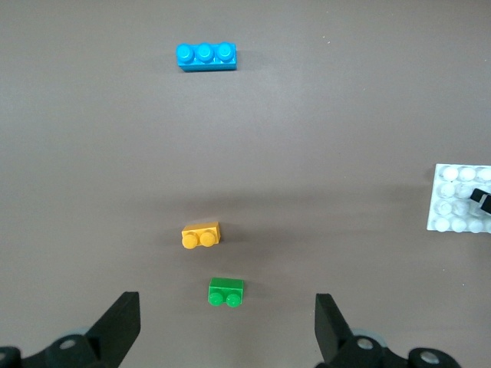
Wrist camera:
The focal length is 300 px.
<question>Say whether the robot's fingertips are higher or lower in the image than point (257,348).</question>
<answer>higher</answer>
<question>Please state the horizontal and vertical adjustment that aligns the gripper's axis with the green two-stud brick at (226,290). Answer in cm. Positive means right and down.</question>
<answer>-2.9, 15.9</answer>
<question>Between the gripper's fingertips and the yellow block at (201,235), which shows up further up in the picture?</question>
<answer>the yellow block at (201,235)</answer>
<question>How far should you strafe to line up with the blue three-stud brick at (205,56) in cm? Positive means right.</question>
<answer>-5.5</answer>
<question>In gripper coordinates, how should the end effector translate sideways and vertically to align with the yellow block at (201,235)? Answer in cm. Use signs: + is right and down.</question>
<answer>-7.2, 5.4</answer>
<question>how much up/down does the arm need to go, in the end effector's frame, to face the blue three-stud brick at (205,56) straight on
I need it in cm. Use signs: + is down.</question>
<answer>-23.7</answer>
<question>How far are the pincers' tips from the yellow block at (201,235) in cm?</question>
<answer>36.4</answer>
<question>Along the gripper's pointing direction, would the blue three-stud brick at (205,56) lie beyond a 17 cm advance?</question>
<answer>yes</answer>
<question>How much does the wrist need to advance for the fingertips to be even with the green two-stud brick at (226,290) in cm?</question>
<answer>36.4</answer>
